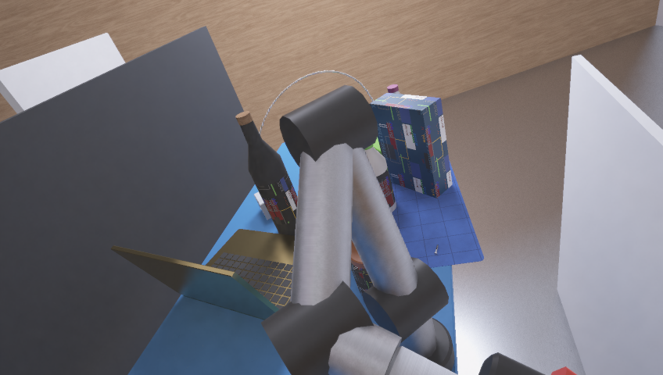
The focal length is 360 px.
Q1. Distance from the laptop at (226, 287) to the bottle at (270, 177)?
[1] 27.0 cm
[2] 14.1 cm
A1. [1] 27.0 cm

Q2. Is the bottle at (270, 177) nearer than 200 cm to the camera or not?
[1] Yes
[2] No
A2. [1] Yes

Q3. Tell me the distance between the camera and the box at (413, 141).
[1] 113.0 cm
[2] 76.7 cm
[3] 52.0 cm
[4] 35.3 cm
A3. [2] 76.7 cm

Q4. How long would a straight line from pixel (19, 326) to pixel (166, 46) be?
[1] 249.2 cm
[2] 72.4 cm
[3] 134.4 cm
A4. [2] 72.4 cm

